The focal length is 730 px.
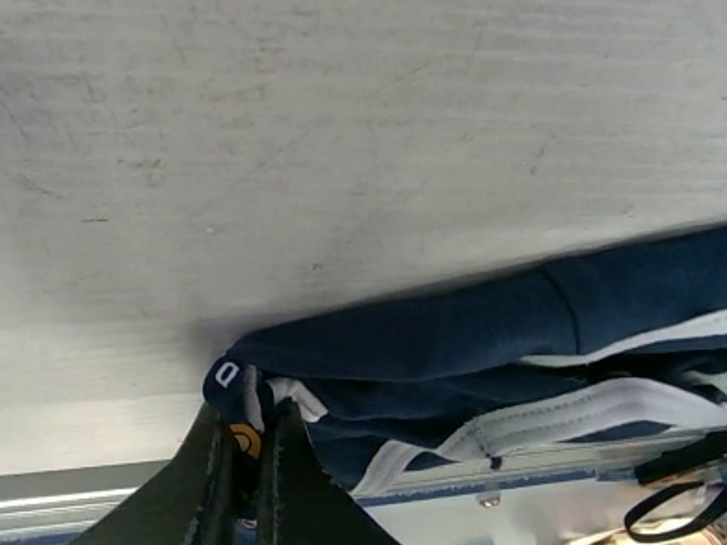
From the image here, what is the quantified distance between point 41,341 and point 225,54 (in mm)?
69

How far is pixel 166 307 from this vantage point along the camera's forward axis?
0.385 ft

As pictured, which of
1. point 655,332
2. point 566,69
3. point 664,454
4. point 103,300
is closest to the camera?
point 566,69

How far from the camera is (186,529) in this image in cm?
7.9

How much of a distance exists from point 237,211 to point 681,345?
0.309ft

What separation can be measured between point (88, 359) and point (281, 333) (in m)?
0.036

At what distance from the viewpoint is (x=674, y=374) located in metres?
0.165

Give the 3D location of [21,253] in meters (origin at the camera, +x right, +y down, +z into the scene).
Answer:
(-0.046, -0.003, 0.095)

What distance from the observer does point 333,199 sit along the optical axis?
10.0 cm

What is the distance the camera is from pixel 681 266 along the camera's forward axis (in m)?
0.130

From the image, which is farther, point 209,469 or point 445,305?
point 445,305

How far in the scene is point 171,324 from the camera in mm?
123

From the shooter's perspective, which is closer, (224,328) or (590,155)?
(590,155)

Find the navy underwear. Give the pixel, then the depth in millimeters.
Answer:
[534, 332], 129 millimeters

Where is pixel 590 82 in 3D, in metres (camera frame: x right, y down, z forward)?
(0.026, -0.022, 0.089)

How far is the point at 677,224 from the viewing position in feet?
0.421

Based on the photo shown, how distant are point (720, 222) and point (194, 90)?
0.096m

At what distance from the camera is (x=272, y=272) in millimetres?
114
